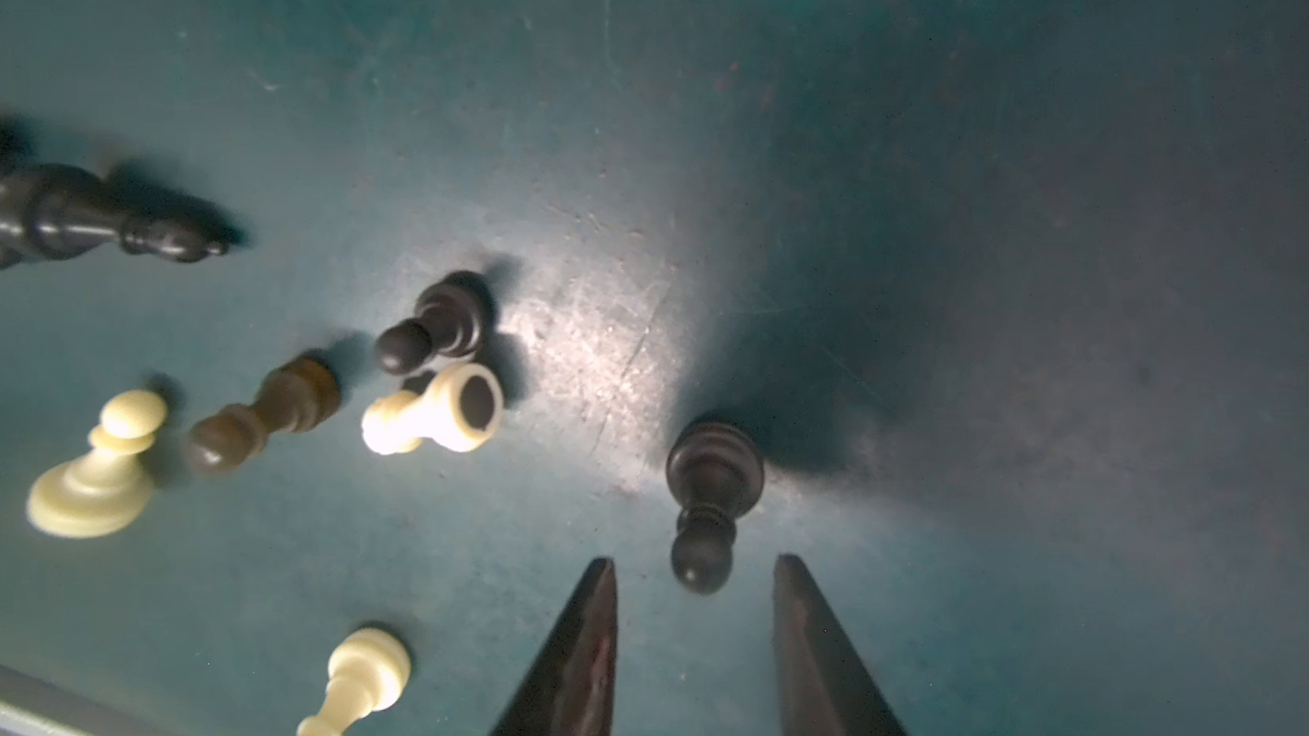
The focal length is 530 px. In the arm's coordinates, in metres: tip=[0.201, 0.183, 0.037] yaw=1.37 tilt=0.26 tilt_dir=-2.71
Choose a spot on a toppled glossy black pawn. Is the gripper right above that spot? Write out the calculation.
Toppled glossy black pawn: at (710, 483)
Going straight down, the gripper lands at: (682, 594)
Offset right in the picture: about 0.004 m
Offset up in the picture: about 0.012 m
Picture right, in the arm's axes = (cos(yaw), sin(yaw)) = (cos(1.37), sin(1.37)) = (0.199, 0.980)
Picture up, in the arm's axes = (-sin(yaw), cos(yaw)) = (-0.980, 0.199)
Move = offset right * picture right + offset up * picture up = 0.004 * (0.199, 0.980) + 0.012 * (-0.980, 0.199) = (-0.011, 0.006) m
Target = tip + move = (0.201, 0.183) + (-0.011, 0.006) = (0.190, 0.189) m
Distance to move = sqrt((-0.011)^2 + 0.006^2) = 0.013 m
Lined up (within 0.02 m)? 0.013 < 0.02, so yes
